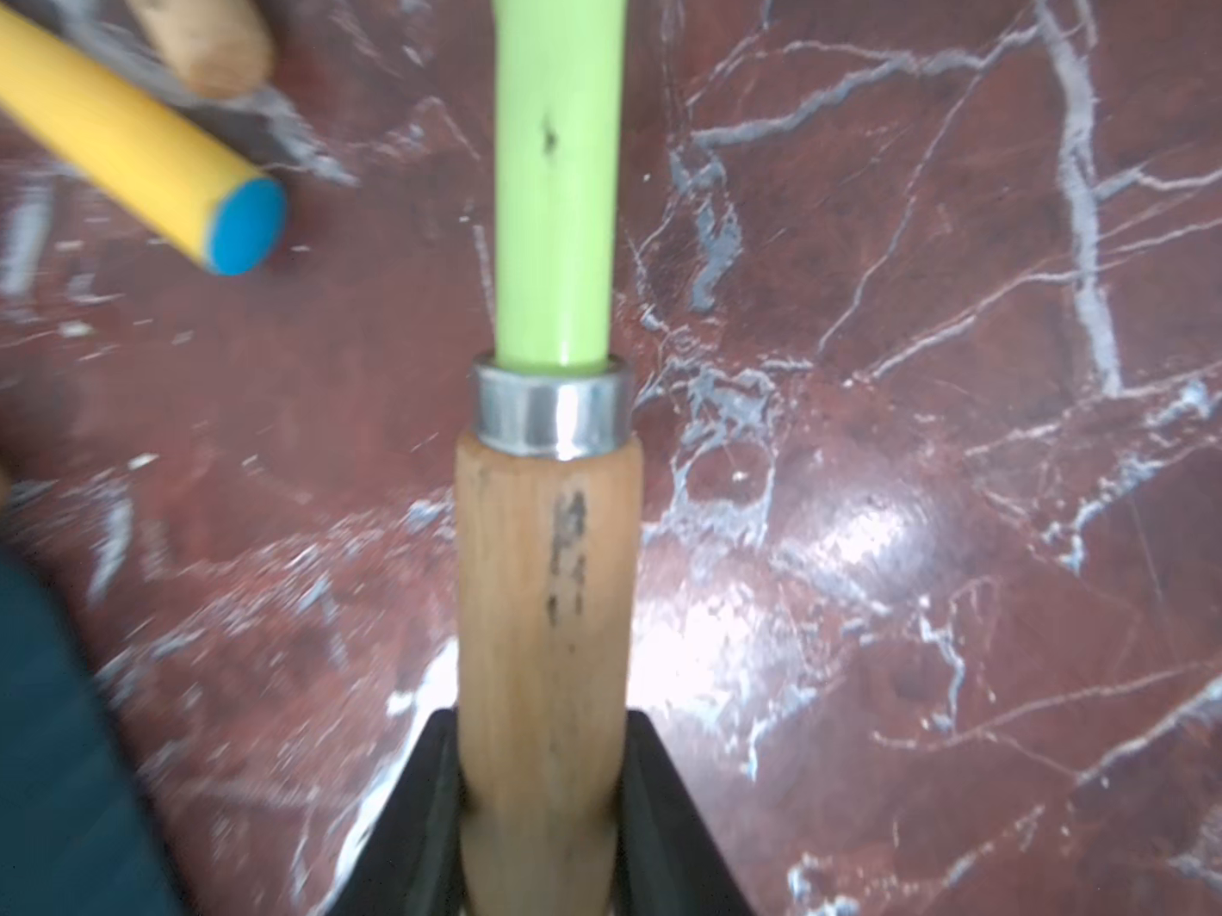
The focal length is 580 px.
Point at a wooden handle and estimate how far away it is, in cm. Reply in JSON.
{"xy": [545, 517], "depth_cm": 6.2}
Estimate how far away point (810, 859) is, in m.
0.160
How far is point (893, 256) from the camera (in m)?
0.136
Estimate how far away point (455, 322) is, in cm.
15.4
